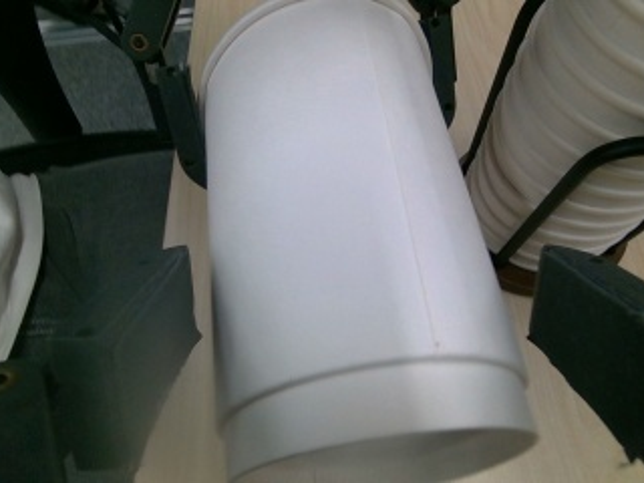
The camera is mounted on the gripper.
What depth would a depth sensor at the camera report for pixel (345, 208) in millimeters? Answer: About 96mm
Looking from the camera, how much further away is pixel (139, 226) than pixel (524, 107) in millimeters? Answer: About 190mm
How far back from the lens is pixel (401, 240) in millimeters? Answer: About 93mm
How far does pixel (596, 180) lie from the point of view of this shot in millimeters? Answer: About 166mm
How far off is pixel (182, 105) from whoever took this picture in millimeters? Answer: About 135mm
Checking: how far is pixel (423, 343) from my camera right now in millimeters? Answer: About 83mm
